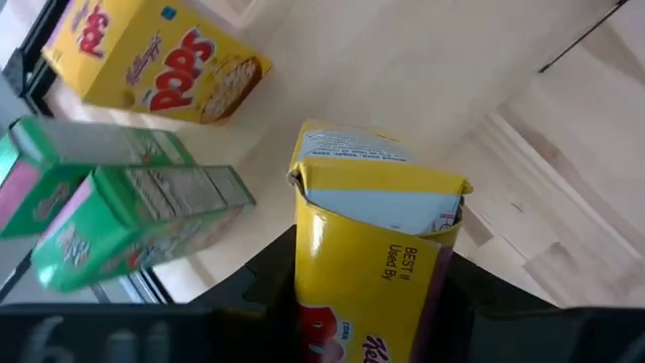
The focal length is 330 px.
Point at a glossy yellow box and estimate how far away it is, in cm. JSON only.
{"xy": [146, 59], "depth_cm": 17.5}
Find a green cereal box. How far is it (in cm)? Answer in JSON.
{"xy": [144, 215], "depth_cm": 17.1}
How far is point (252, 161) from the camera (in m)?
0.27
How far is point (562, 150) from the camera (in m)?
0.33
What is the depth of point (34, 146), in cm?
17.9
